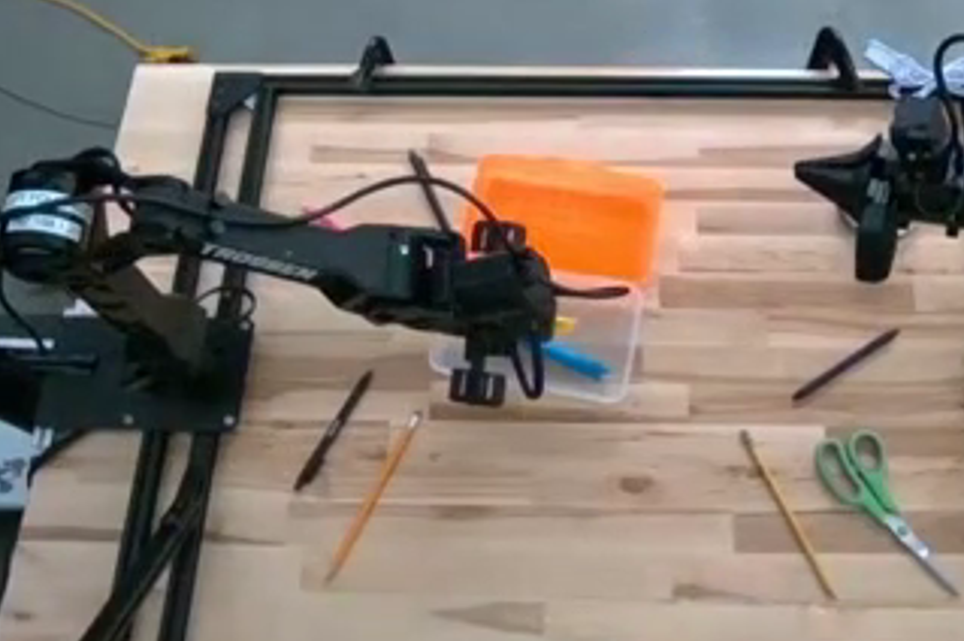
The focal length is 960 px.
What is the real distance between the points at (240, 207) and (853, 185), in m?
0.504
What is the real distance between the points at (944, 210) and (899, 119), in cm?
8.8
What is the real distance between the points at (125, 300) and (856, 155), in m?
0.631
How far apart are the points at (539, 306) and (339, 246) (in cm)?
17.5
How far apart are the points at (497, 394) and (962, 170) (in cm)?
46.7
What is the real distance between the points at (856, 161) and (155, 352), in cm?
65.6
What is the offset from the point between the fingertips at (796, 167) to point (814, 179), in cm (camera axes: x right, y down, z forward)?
1.4, 1.2, -1.2
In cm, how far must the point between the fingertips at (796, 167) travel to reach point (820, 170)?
2.8
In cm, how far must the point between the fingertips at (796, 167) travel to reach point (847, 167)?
4.5
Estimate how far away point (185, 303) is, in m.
0.909
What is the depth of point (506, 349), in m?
0.951
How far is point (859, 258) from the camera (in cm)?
78.3
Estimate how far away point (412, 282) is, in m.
0.787
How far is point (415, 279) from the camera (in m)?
0.792
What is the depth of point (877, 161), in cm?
84.1
